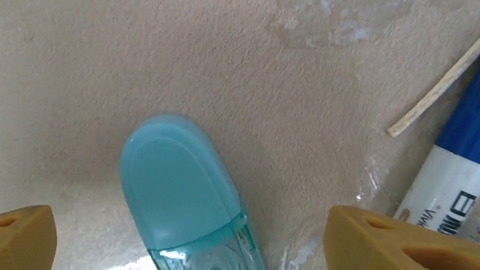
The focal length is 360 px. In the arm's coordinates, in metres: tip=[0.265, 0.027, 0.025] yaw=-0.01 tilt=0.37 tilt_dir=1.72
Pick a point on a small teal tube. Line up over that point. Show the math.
Small teal tube: pixel (185, 192)
Where the gripper would land: (195, 230)
Offset right in the picture ≈ -0.002 m
Offset up in the picture ≈ 0.011 m
Picture right, in the arm's axes = (cos(yaw), sin(yaw)) = (cos(-0.01), sin(-0.01)) = (1.000, -0.010)
Picture up, in the arm's axes = (-sin(yaw), cos(yaw)) = (0.010, 1.000)
Move = offset right × picture right + offset up × picture up = -0.002 × (1.000, -0.010) + 0.011 × (0.010, 1.000) = (-0.002, 0.011) m
Goal = tip + move = (0.265, 0.027) + (-0.002, 0.011) = (0.263, 0.038) m
Length of the move = √((-0.002)² + 0.011²) = 0.011 m
Lined up before moving (within 0.02 m)? 0.011 < 0.02, so yes
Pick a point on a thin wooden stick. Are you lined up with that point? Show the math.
Thin wooden stick: pixel (435, 92)
Where the gripper would land: (195, 230)
Offset right in the picture ≈ 0.067 m
Offset up in the picture ≈ 0.036 m
Picture right, in the arm's axes = (cos(yaw), sin(yaw)) = (cos(-0.01), sin(-0.01)) = (1.000, -0.010)
Picture up, in the arm's axes = (-sin(yaw), cos(yaw)) = (0.010, 1.000)
Move = offset right × picture right + offset up × picture up = 0.067 × (1.000, -0.010) + 0.036 × (0.010, 1.000) = (0.067, 0.035) m
Goal = tip + move = (0.265, 0.027) + (0.067, 0.035) = (0.332, 0.062) m
Length of the move = √(0.067² + 0.035²) = 0.076 m
Lined up (within 0.02 m)? 0.076 ≥ 0.02, so no
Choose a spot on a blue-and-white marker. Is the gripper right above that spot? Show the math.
Blue-and-white marker: pixel (445, 178)
Where the gripper would land: (195, 230)
Offset right in the picture ≈ 0.064 m
Offset up in the picture ≈ 0.014 m
Picture right, in the arm's axes = (cos(yaw), sin(yaw)) = (cos(-0.01), sin(-0.01)) = (1.000, -0.010)
Picture up, in the arm's axes = (-sin(yaw), cos(yaw)) = (0.010, 1.000)
Move = offset right × picture right + offset up × picture up = 0.064 × (1.000, -0.010) + 0.014 × (0.010, 1.000) = (0.064, 0.013) m
Goal = tip + move = (0.265, 0.027) + (0.064, 0.013) = (0.329, 0.040) m
Length of the move = √(0.064² + 0.013²) = 0.065 m
Lined up (within 0.02 m)? 0.065 ≥ 0.02, so no
